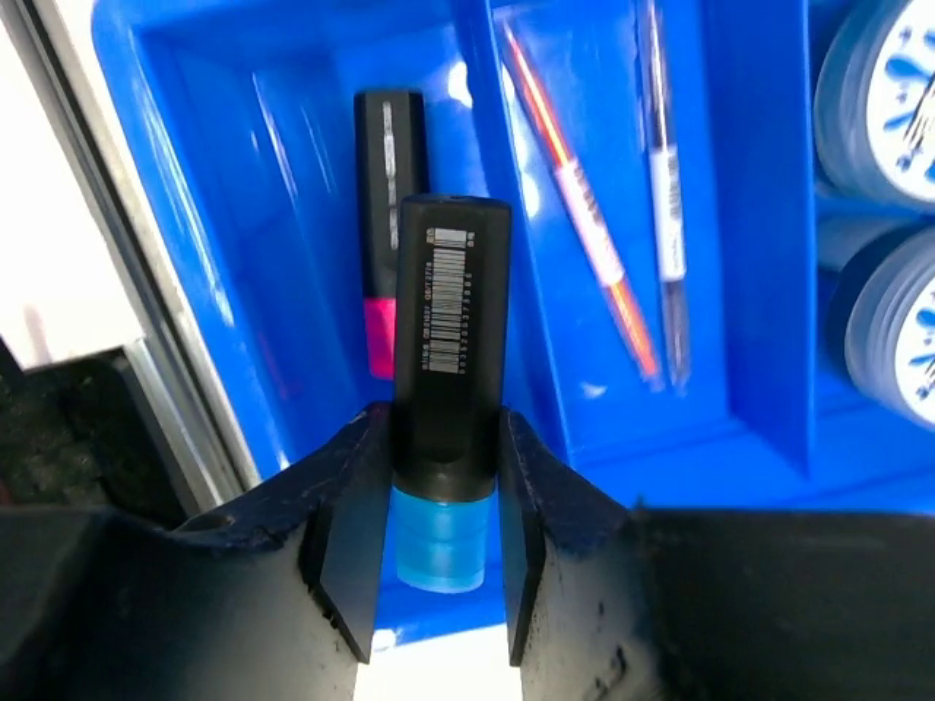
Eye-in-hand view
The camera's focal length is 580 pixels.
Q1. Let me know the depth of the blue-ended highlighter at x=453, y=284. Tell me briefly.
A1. The blue-ended highlighter at x=453, y=284 appears at a camera distance of 11.9 cm.

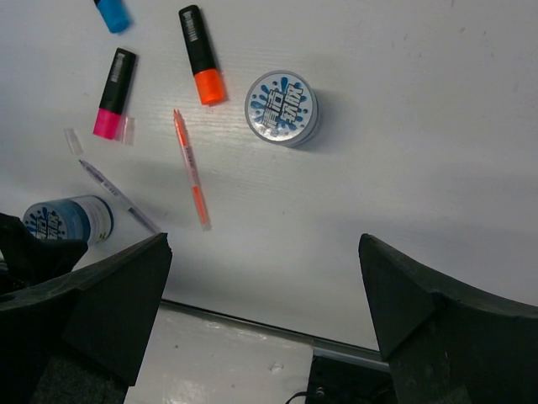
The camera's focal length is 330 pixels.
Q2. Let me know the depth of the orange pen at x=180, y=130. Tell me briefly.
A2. The orange pen at x=180, y=130 appears at a camera distance of 37.8 cm.

